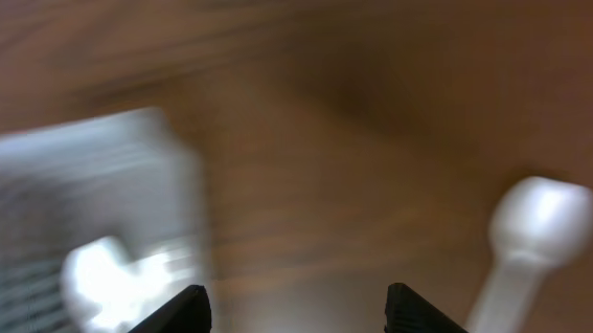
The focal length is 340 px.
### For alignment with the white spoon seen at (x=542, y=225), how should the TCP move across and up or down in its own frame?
Right: 18.8 centimeters / down: 6.1 centimeters

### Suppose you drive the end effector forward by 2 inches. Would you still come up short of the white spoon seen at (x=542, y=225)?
Yes

